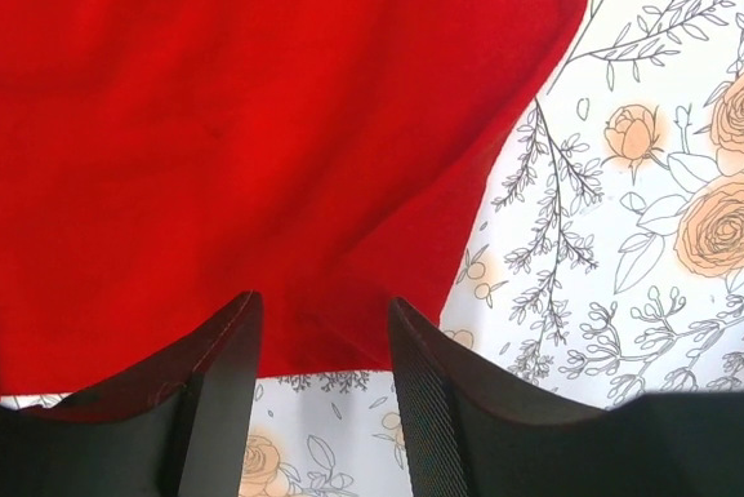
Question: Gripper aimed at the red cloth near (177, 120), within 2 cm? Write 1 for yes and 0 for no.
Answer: 0

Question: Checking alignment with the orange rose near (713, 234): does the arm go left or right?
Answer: right

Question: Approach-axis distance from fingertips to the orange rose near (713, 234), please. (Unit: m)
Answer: about 0.04 m

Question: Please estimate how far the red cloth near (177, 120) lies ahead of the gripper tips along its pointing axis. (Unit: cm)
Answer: about 4 cm

